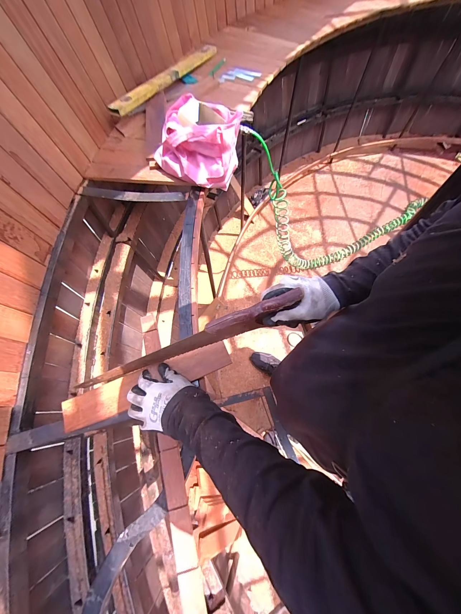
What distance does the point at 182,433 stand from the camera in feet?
1.25

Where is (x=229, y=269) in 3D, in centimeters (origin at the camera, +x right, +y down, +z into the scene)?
(-0.3, -24.3, 151.3)

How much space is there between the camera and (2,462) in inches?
17.12

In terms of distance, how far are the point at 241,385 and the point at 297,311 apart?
3.202 ft

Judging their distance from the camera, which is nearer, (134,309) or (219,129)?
(219,129)

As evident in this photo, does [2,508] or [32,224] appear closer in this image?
[2,508]

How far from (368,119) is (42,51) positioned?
7.539 ft

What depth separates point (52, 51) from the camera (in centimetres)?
61.8

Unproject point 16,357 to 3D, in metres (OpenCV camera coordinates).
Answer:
(-0.455, 0.107, 0.501)

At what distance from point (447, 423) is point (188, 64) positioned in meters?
1.33

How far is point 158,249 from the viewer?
3.877 ft

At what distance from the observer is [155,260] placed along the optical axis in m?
1.16

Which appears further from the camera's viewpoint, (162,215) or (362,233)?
(362,233)

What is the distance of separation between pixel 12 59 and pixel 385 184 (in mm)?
2219

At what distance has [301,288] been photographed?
0.36 meters

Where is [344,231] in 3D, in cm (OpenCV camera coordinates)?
(79.6, -52.8, 164.3)

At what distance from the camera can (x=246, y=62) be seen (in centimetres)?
101.8

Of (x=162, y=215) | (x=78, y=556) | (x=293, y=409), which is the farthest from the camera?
(x=162, y=215)

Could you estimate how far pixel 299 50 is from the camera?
1055 millimetres

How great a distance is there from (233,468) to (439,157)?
9.405ft

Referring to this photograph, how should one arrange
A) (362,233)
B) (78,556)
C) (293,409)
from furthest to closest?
(362,233), (78,556), (293,409)

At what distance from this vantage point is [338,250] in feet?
5.13

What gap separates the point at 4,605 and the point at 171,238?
1228 mm
